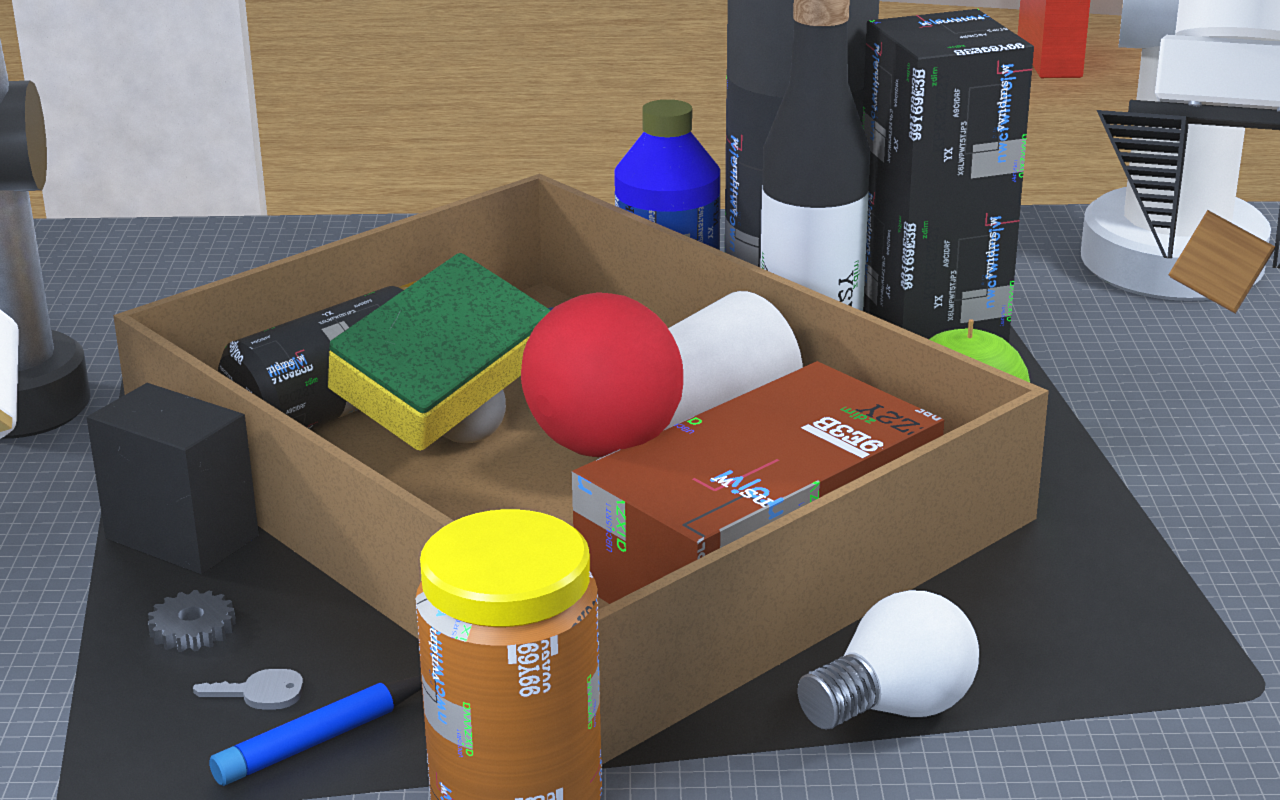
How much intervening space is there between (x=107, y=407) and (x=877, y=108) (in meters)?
0.457

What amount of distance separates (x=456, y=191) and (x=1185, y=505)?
2553 mm

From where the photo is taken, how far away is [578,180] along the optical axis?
3550mm

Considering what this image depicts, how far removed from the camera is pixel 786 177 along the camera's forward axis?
1.124 metres

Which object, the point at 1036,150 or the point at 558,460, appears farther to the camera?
the point at 1036,150

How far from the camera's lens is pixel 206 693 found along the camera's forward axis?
923mm

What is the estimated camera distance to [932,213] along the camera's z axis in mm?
1140

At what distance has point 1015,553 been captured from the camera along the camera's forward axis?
1.025 metres

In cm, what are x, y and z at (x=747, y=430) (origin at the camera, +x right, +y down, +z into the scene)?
(5.3, 1.5, 100.1)

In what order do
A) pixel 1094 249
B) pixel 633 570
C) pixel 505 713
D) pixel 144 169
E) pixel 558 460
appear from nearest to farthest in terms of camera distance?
1. pixel 505 713
2. pixel 633 570
3. pixel 558 460
4. pixel 1094 249
5. pixel 144 169

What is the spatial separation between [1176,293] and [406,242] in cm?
48.1

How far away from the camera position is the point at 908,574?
99.0cm

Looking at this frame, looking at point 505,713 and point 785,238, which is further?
point 785,238

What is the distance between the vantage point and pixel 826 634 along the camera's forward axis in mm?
961

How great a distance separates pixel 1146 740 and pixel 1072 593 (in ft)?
0.381

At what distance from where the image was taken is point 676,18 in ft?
14.294

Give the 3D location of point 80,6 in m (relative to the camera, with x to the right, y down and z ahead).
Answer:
(-0.604, -0.425, 2.199)
